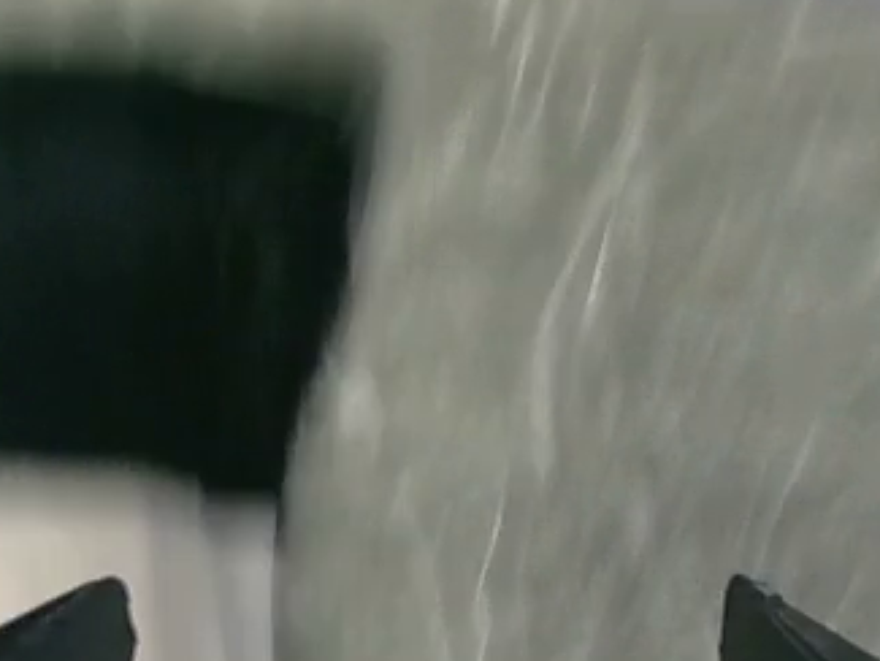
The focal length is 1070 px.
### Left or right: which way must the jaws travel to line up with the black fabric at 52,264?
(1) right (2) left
2

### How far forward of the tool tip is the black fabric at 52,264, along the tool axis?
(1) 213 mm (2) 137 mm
2

